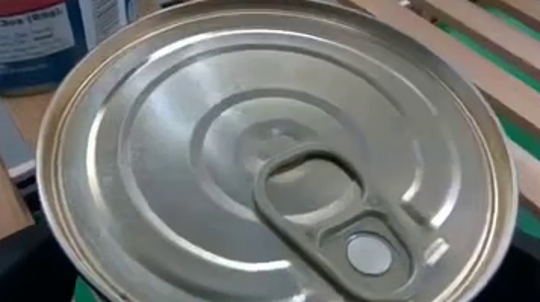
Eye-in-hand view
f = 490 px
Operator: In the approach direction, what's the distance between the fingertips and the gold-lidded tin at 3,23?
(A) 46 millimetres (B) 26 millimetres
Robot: (A)
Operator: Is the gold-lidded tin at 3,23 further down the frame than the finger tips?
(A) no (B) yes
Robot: (A)
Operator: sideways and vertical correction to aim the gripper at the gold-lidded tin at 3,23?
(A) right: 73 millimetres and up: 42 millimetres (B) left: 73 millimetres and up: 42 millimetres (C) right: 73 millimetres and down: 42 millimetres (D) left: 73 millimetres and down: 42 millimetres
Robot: (B)
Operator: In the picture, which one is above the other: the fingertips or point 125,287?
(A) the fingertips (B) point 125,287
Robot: (A)
